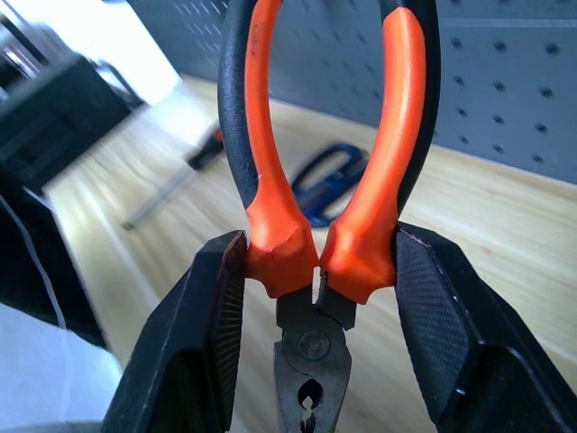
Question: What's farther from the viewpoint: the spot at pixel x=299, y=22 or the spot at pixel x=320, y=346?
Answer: the spot at pixel x=299, y=22

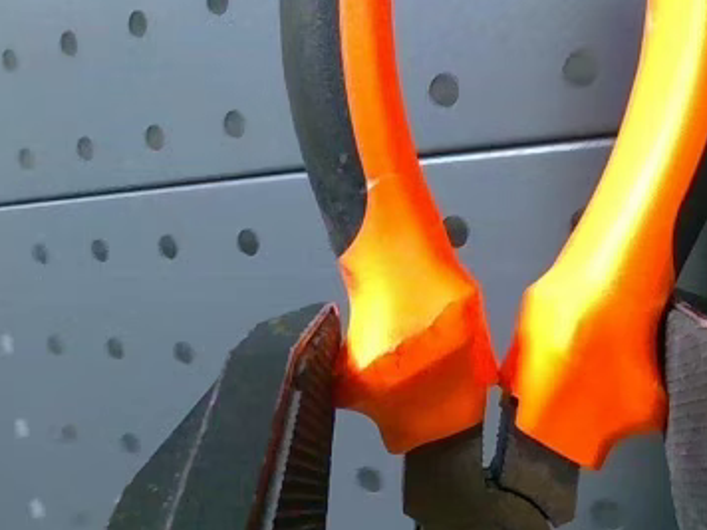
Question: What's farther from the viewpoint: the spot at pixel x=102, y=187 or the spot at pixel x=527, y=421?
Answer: the spot at pixel x=102, y=187

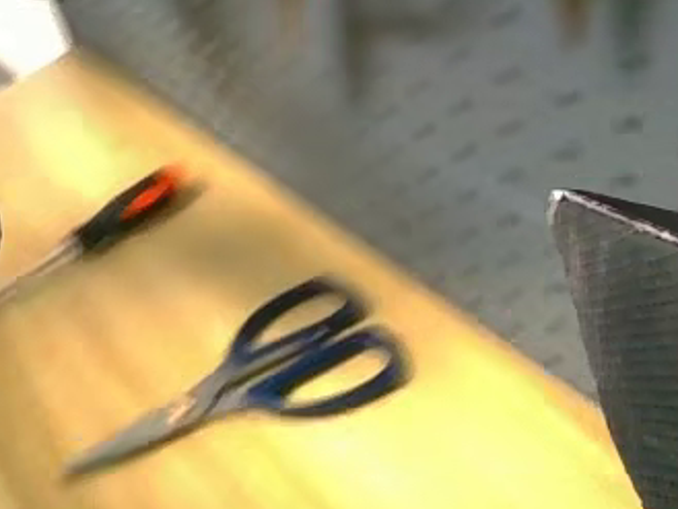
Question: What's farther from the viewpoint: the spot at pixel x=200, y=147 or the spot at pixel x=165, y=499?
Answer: the spot at pixel x=200, y=147

